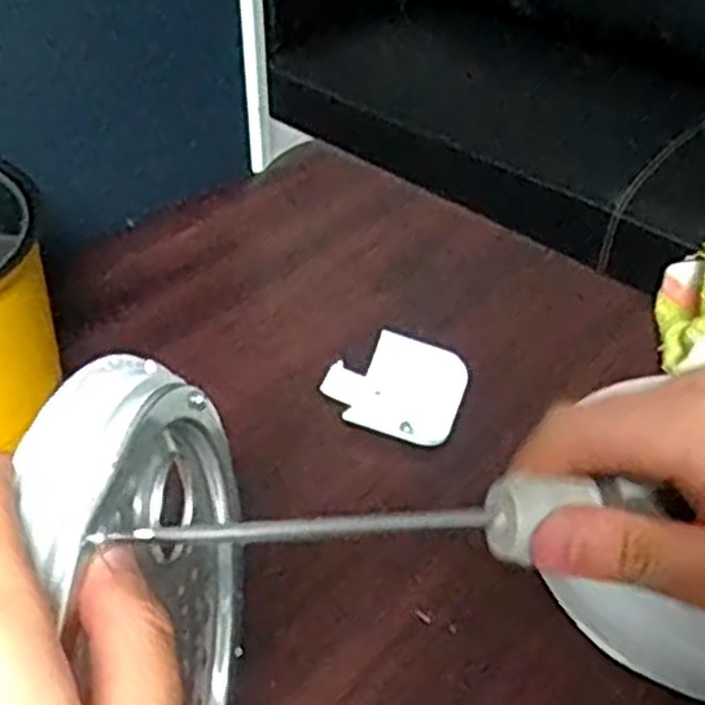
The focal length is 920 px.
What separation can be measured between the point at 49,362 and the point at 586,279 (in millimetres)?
372

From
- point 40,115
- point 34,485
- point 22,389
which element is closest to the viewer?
point 34,485

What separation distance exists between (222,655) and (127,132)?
428 millimetres

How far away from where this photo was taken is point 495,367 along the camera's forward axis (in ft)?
1.92

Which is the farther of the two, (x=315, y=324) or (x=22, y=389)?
(x=315, y=324)

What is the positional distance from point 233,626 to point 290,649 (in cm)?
5.8

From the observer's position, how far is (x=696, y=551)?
0.23 metres

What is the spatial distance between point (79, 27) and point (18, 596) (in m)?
0.54

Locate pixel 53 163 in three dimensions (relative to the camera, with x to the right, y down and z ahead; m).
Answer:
(-0.205, -0.129, 0.652)

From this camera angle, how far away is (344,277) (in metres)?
0.65

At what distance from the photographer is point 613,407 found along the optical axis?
0.802 ft

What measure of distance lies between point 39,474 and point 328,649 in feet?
0.76

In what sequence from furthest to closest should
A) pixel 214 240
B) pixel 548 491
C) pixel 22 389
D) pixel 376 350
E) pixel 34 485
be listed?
pixel 214 240, pixel 376 350, pixel 22 389, pixel 548 491, pixel 34 485

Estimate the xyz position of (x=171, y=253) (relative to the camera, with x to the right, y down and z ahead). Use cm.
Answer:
(-13.3, -7.3, 69.4)

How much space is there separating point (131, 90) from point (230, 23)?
90 millimetres

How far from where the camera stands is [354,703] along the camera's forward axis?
39.9cm

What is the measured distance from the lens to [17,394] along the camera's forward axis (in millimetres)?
500

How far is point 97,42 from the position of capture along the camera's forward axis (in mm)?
641

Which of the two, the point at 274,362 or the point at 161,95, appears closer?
the point at 274,362

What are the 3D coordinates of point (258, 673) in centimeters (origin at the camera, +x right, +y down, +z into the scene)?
(-4.2, 14.3, 40.8)

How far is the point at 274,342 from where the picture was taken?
1.966ft

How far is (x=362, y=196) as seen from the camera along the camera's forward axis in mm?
741

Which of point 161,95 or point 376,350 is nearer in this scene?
point 376,350
